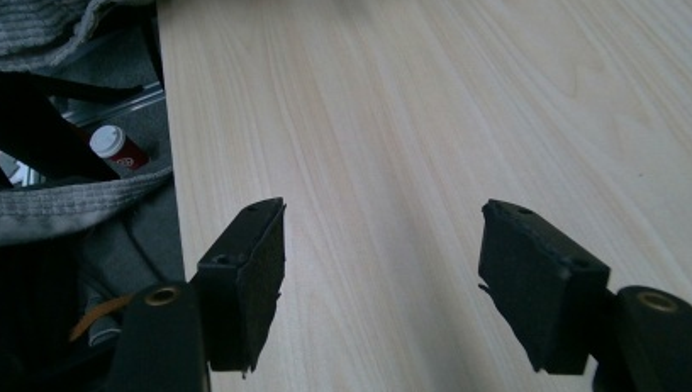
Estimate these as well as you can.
**Please tell me the depth of the point at (524, 82) as seen from the camera. I need it in cm.**
20.9 cm

**Depth of the point at (585, 299) from the viewer in cm?**
6.8 cm

**Pick the farther one: the point at (355, 358) or the point at (214, 156).**
the point at (214, 156)

